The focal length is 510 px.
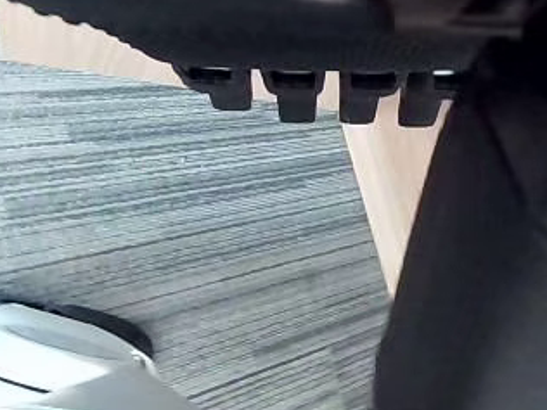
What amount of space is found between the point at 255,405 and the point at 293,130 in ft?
1.168

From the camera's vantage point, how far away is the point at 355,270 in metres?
0.719

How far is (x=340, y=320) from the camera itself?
27.44 inches

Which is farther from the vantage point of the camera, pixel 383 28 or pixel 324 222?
pixel 324 222

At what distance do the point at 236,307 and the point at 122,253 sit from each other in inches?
5.84

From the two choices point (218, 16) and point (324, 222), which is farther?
point (324, 222)

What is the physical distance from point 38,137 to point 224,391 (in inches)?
13.99

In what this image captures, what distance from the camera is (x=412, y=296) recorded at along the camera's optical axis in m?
0.060

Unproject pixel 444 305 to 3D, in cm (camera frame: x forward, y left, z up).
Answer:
(5.3, -1.8, -1.1)

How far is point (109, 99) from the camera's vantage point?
634mm

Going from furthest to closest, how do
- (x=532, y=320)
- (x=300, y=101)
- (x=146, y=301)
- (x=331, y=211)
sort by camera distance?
(x=331, y=211) > (x=146, y=301) > (x=300, y=101) > (x=532, y=320)

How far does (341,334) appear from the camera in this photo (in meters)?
0.695

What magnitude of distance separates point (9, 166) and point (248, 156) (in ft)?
0.877

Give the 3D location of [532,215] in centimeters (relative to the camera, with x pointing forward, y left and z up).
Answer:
(4.2, -2.2, -0.1)

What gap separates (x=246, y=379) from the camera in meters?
0.639

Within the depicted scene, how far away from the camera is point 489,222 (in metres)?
0.046

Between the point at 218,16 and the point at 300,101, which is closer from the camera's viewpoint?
the point at 218,16

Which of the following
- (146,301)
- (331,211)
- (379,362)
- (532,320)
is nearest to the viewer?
(532,320)

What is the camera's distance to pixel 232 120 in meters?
0.690

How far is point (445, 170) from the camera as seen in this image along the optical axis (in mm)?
53

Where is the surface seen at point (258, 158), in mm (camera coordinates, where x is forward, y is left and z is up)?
(695, 19, 62)

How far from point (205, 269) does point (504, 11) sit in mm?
613

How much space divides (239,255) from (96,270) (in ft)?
0.537
